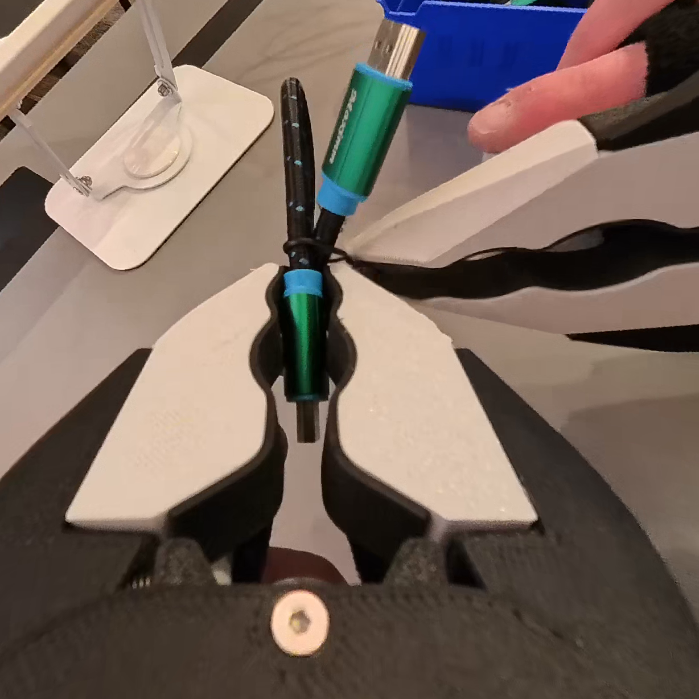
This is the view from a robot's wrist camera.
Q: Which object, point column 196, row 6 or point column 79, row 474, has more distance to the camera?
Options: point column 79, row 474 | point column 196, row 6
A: point column 196, row 6
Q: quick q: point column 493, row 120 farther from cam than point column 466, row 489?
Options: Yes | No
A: Yes
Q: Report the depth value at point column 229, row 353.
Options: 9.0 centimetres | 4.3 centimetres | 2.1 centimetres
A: 9.0 centimetres
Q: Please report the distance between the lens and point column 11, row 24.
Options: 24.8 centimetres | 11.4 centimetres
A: 24.8 centimetres
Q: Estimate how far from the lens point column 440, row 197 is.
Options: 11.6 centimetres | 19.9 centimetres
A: 11.6 centimetres
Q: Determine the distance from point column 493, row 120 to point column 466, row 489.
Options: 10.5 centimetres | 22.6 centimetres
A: 10.5 centimetres
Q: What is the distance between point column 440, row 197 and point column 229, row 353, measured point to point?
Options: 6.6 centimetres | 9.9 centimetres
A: 6.6 centimetres
